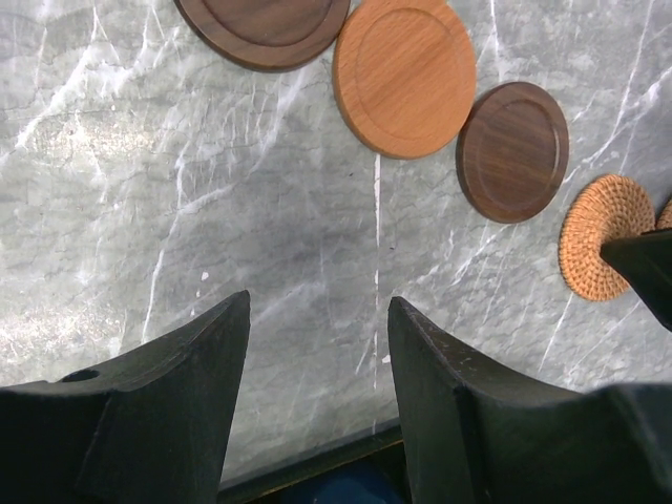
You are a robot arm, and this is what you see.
point (312, 224) compared to point (496, 310), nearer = point (312, 224)
point (271, 63) or point (601, 116) farther away = point (601, 116)
distance from camera to point (337, 124) (mm) = 226
sensor-to-point (546, 71) distance (mm) = 269
3D distance between point (271, 63) and point (601, 116) (mm) = 242
